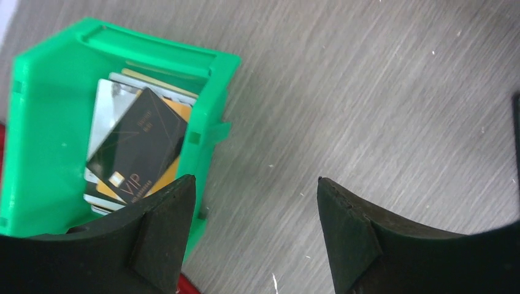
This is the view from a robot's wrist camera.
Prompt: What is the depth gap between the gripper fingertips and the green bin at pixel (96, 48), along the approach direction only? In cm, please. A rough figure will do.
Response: 9 centimetres

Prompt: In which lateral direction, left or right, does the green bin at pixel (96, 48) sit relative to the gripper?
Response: left

